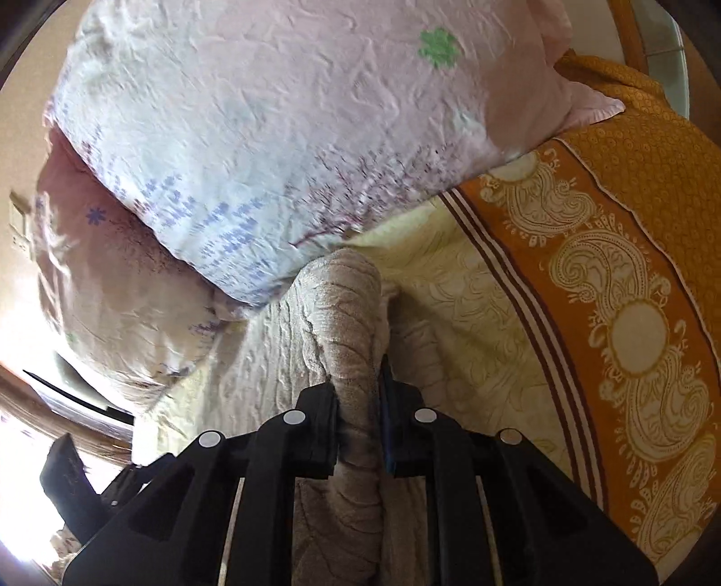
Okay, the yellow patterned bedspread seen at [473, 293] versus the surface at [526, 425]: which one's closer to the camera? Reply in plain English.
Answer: The surface at [526, 425].
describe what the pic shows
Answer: A black two-fingered gripper is pinching a beige cable-knit cloth, with floral pillows and a yellow and orange patterned bedspread around it.
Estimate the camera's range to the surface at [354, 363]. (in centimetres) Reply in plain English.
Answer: Estimated at 10.0cm.
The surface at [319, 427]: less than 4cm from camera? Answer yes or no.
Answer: no
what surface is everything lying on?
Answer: A bed with a patterned spread over it.
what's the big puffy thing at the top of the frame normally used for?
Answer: resting your head on
